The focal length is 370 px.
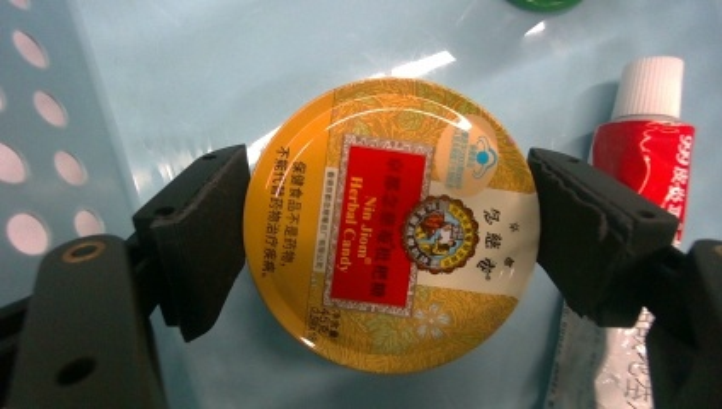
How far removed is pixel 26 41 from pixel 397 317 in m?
0.113

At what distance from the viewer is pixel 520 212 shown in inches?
3.13

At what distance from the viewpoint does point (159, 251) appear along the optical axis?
0.064 meters

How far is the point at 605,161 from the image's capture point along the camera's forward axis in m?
0.103

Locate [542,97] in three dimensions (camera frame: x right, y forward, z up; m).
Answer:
(0.055, 0.112, 0.033)

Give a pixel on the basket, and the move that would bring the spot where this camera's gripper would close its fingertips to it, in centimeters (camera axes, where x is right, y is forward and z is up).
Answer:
(51, 103), offset (-8.4, -1.4, 2.1)

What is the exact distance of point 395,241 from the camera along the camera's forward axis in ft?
0.259

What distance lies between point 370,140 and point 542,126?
0.064 metres

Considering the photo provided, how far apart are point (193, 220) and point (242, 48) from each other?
0.218ft

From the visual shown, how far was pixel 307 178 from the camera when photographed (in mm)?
79

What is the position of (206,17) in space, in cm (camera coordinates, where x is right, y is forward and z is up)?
(-4.7, 11.1, 5.6)

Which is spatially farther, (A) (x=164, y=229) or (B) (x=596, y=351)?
(B) (x=596, y=351)

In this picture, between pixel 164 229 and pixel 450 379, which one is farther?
pixel 450 379

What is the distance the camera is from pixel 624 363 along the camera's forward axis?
9.4 cm

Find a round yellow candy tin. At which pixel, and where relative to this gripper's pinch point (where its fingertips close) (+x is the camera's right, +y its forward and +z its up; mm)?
(375, 135), offset (-2, -29, 10)

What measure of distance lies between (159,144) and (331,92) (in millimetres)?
64

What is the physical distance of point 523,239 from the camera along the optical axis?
0.080m

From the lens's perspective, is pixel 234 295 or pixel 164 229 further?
pixel 234 295

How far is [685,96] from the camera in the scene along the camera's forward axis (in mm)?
114
